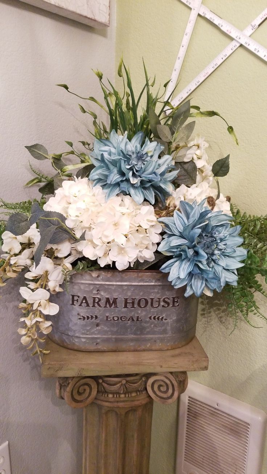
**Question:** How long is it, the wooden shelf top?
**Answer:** 290 mm

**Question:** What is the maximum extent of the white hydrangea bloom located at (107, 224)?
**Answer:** 186 mm

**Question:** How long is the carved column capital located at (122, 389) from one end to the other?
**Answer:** 252 mm

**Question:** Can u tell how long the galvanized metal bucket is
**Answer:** 252 mm

